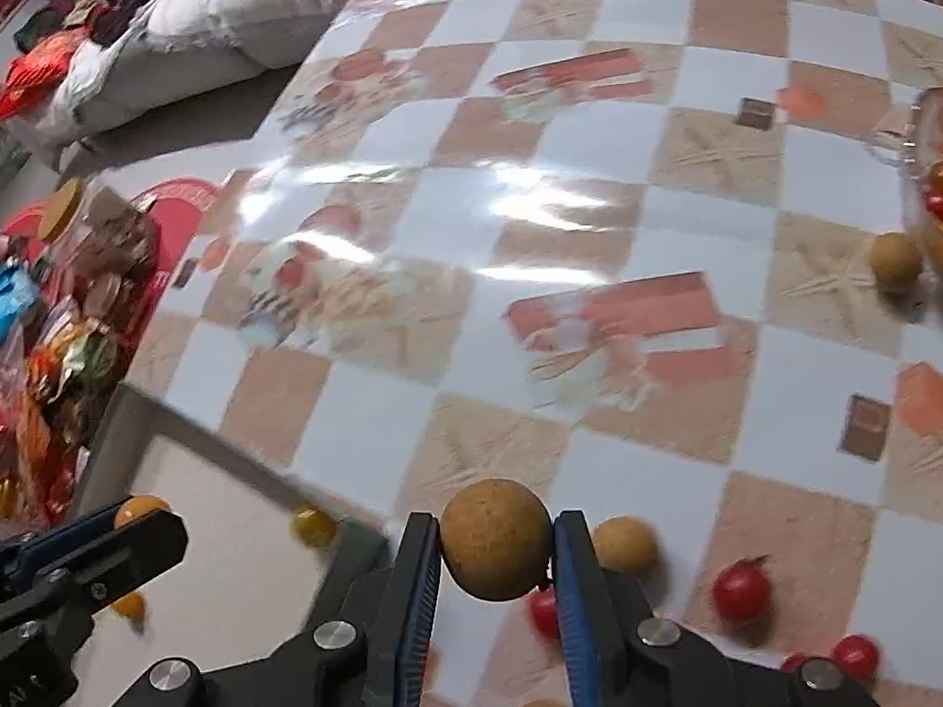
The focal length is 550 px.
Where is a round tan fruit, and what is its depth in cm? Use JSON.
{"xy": [495, 539], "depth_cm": 10.9}
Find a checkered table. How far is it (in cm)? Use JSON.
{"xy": [552, 212], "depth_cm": 26.5}
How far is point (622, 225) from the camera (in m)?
0.249
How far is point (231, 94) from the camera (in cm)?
151.0
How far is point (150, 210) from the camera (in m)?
0.794
